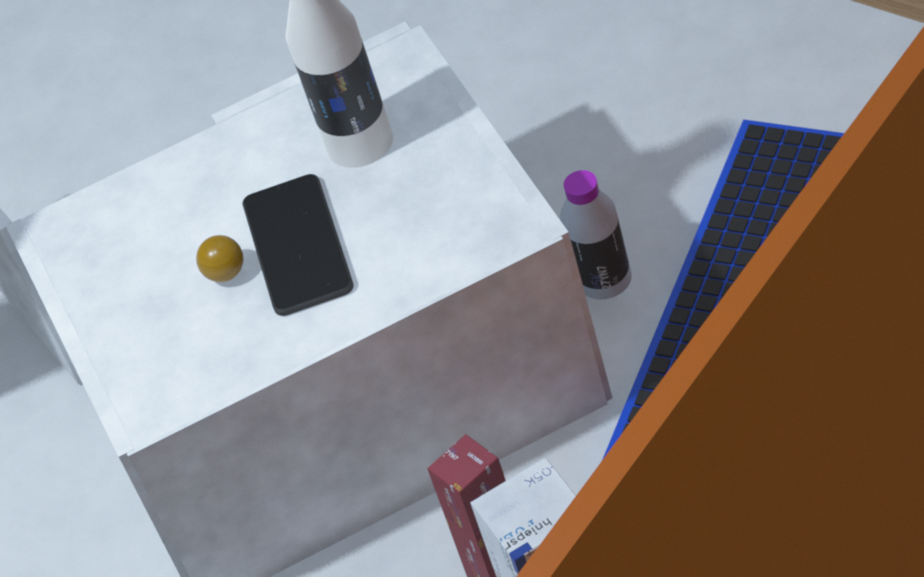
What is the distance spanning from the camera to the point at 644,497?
5.693 feet

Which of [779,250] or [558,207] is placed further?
[558,207]

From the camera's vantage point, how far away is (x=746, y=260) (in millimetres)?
2362

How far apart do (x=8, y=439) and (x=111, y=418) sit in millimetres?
344

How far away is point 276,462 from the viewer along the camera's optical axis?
2171 millimetres

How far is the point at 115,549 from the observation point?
7.613 feet

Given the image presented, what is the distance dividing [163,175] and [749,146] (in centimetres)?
55.8

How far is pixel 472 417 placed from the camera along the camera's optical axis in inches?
88.27

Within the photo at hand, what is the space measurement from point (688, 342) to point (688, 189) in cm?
19.8

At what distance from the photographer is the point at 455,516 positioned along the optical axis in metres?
2.112

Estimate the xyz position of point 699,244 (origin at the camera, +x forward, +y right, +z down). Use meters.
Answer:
(2.385, 0.218, -0.040)

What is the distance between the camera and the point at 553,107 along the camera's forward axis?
8.404 ft

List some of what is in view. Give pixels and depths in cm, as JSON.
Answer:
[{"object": "ball", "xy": [219, 258], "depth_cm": 216.0}, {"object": "phone", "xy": [297, 244], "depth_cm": 218.8}]

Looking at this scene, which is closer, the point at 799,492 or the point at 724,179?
the point at 799,492

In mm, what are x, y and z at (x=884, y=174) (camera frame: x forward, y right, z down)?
(1883, 305, -83)

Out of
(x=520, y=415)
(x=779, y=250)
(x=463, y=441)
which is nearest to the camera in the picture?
(x=779, y=250)

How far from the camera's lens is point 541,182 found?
2500 mm

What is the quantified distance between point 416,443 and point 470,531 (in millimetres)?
149
